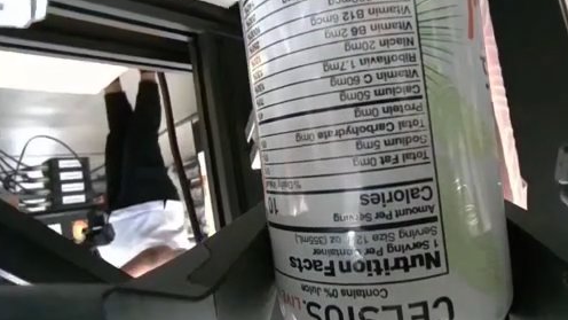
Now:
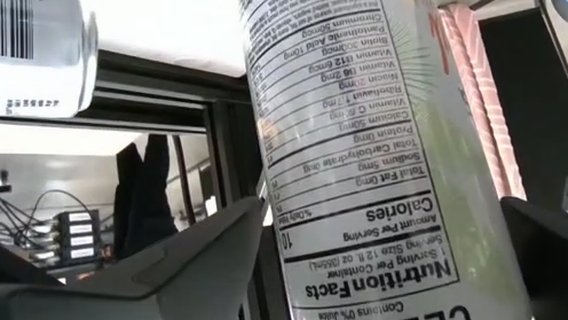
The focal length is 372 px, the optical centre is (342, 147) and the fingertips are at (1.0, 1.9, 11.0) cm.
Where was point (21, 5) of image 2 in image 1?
out of view
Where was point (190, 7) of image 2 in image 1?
out of view
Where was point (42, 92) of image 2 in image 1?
out of view
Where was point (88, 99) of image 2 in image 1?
[43, 8]
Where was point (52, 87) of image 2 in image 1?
out of view
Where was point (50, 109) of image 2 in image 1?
out of view
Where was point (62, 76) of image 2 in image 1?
out of view
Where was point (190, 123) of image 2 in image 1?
[175, 59]
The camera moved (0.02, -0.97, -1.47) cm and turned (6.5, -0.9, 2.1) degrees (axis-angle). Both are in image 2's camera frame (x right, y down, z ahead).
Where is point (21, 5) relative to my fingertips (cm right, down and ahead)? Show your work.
Same point in image 1: out of view, so can't triangulate
Depth by eye: about 11.2 cm
Right of the camera = (x - centre x) * depth / focal length = (21 - 342) * 11.2 / 372 = -9.7 cm
Down from the camera = (y - centre y) * depth / focal length = (5 - 147) * 11.2 / 372 = -4.3 cm
Offset = (right, down, depth) - fingertips = (-9.7, -4.3, 11.2) - (1.0, 1.9, 11.0) = (-10.7, -6.2, 0.2) cm
Would closing now pinch that exact spot? no
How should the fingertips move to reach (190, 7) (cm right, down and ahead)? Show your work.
Same point in image 1: out of view, so can't triangulate
Depth by eye: about 18.6 cm
Right of the camera = (x - centre x) * depth / focal length = (190 - 342) * 18.6 / 372 = -7.6 cm
Down from the camera = (y - centre y) * depth / focal length = (7 - 147) * 18.6 / 372 = -7.0 cm
Offset = (right, down, depth) - fingertips = (-7.6, -7.0, 18.6) - (1.0, 1.9, 11.0) = (-8.6, -8.9, 7.6) cm
Would closing now pinch that exact spot? no
